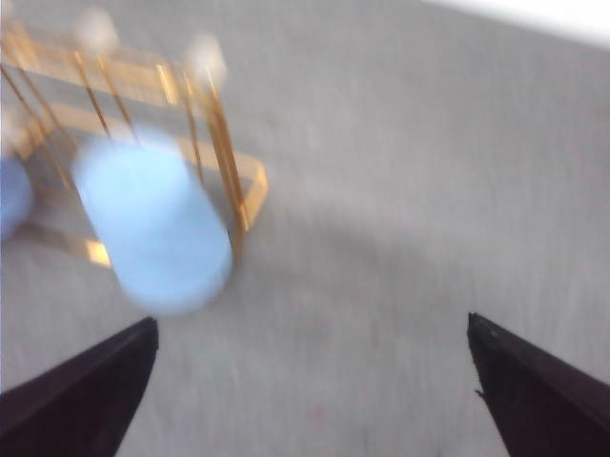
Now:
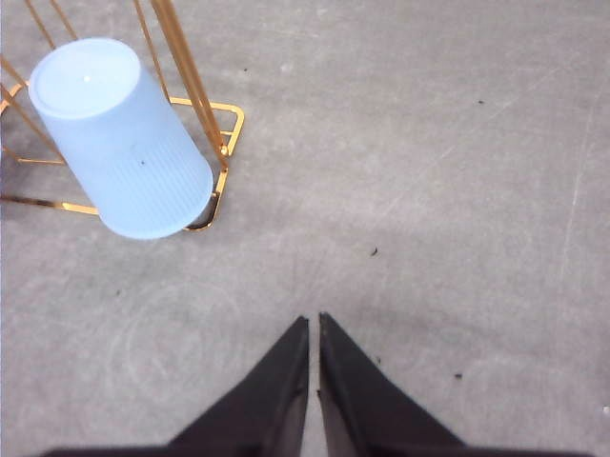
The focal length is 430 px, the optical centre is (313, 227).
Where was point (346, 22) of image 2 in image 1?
[373, 89]
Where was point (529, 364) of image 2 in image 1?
out of view
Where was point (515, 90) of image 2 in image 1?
[527, 184]
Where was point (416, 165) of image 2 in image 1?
[426, 248]
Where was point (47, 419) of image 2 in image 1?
out of view
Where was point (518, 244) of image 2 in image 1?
hidden
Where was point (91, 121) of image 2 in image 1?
[131, 216]
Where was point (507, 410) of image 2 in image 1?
out of view
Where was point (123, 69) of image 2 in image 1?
[168, 166]
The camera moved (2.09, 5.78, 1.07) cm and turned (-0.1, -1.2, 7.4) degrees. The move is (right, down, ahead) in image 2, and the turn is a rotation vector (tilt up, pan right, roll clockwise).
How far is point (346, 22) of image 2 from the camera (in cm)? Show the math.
Same point in image 1: (373, 89)
Lens distortion: small
With the camera's turn undone = (373, 89) rotated by (0.1, 1.2, -7.4) degrees = (364, 81)
Disparity in y = 81 - 22 = 59 px
Pixels from centre = 81 - 227 = -146 px
Depth = (focal length * move down - pixels from centre * move ahead) / disparity = (430 * 5.78 - (-146) * 1.07) / 59 = (2485.4 - (-156.22)) / 59 = 2641.62 / 59 = 44.8 cm
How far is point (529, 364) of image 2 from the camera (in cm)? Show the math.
Same point in image 1: out of view, so can't triangulate
Depth by eye: about 29.3 cm
